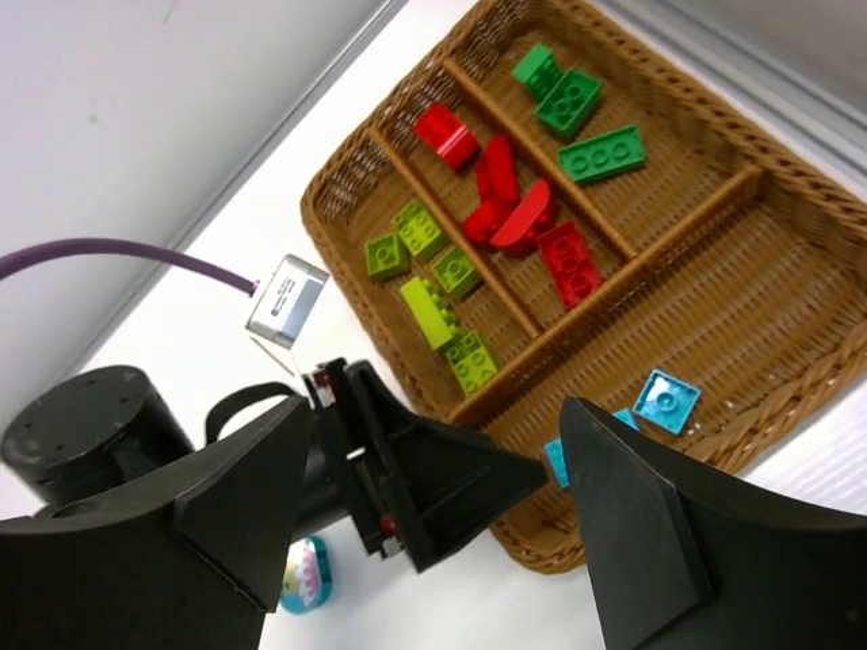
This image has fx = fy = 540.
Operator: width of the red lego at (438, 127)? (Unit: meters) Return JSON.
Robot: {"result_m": 0.033}
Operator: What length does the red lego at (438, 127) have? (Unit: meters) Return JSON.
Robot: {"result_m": 0.056}
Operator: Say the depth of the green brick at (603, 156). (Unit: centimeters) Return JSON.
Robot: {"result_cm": 41.7}
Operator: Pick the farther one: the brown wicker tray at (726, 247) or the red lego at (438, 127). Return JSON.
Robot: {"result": "red lego"}
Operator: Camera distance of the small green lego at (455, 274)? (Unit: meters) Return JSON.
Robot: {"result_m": 0.441}
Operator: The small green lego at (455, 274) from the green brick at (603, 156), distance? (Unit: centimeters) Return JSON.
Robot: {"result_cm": 14.9}
